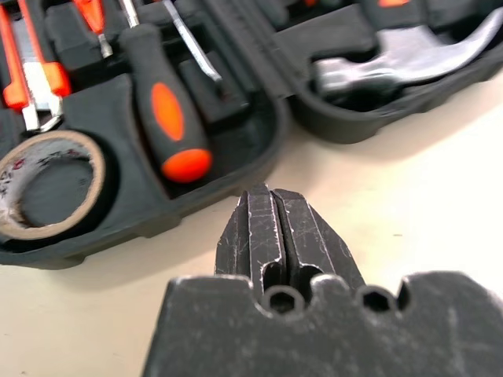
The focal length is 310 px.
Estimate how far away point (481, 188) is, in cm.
15.1
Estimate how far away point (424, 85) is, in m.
0.155
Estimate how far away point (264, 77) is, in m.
0.155
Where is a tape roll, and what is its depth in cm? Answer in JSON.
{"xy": [27, 160], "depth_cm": 14.6}
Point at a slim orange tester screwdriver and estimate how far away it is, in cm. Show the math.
Pixel: (171, 123)
Opposite edges: (136, 98), (181, 82)
Apparent size = sqrt((181 - 136)**2 + (98 - 82)**2) = 48 px
Physical size ~ 2.5 cm
Depth = focal length * physical size / apparent size = 310 * 2.5 / 48 = 16.1 cm
